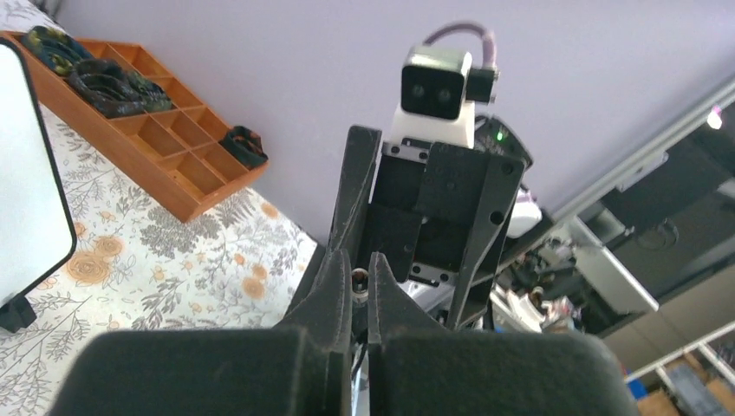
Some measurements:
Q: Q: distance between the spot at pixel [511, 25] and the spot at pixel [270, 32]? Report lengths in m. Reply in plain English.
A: The spot at pixel [270, 32] lies at a distance from the spot at pixel [511, 25] of about 0.449m.
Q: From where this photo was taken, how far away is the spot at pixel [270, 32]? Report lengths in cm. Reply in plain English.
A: From where the picture was taken, the spot at pixel [270, 32] is about 71.3cm away.
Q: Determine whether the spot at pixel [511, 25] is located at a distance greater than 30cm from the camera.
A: Yes.
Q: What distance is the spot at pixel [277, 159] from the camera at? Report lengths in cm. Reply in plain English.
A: The spot at pixel [277, 159] is at a depth of 81.1cm.
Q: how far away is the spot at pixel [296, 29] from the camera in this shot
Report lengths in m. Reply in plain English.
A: The estimated depth of the spot at pixel [296, 29] from the camera is 0.707m.
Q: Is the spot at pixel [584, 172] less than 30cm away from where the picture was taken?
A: No.
